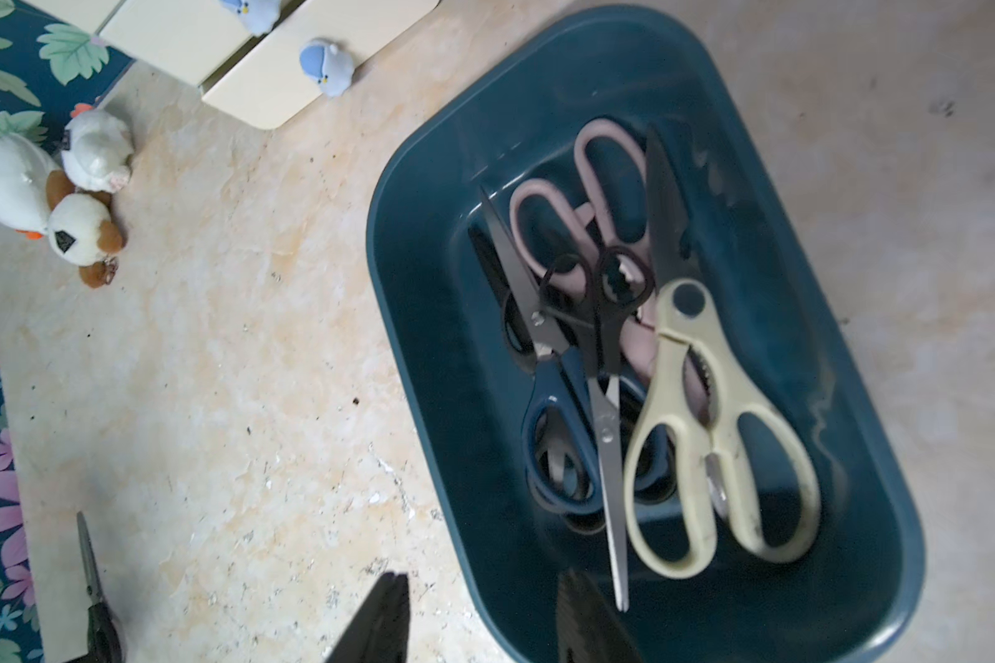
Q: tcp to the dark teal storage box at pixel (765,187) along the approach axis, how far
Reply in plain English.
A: Close to 3.5 inches.
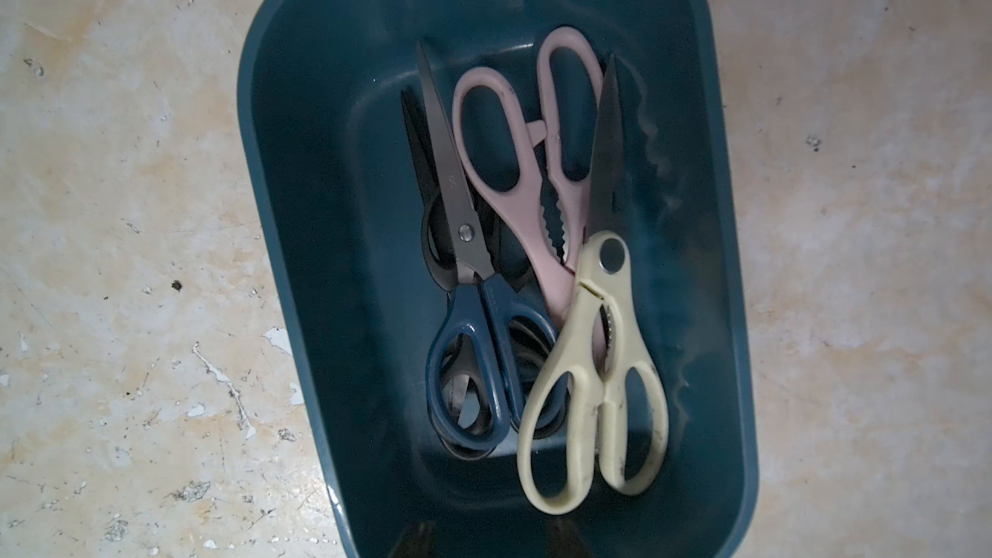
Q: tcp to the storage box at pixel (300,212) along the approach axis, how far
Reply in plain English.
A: Close to 3.9 inches.
